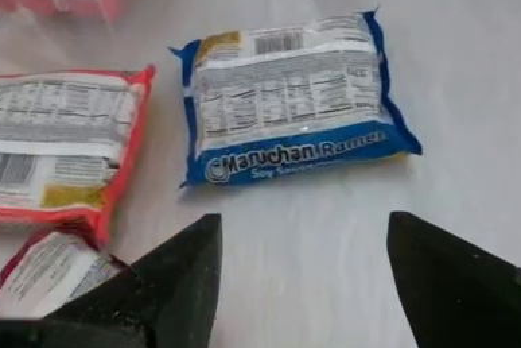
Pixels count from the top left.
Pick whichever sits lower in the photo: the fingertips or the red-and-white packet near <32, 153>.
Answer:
the fingertips
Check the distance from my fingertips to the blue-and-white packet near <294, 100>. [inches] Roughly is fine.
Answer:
approx. 6 in
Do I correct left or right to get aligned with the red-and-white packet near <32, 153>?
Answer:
left
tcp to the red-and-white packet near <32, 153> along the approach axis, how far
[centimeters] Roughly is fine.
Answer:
approx. 14 cm
